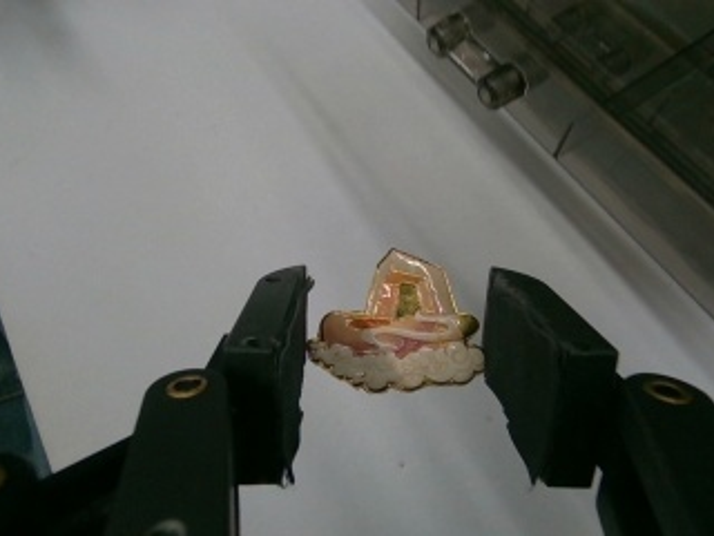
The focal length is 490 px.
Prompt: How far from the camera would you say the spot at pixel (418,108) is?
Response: 25.1 centimeters from the camera.

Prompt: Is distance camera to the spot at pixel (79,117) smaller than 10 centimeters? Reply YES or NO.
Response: NO

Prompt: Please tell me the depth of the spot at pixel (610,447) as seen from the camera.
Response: Roughly 7.0 centimeters from the viewpoint.

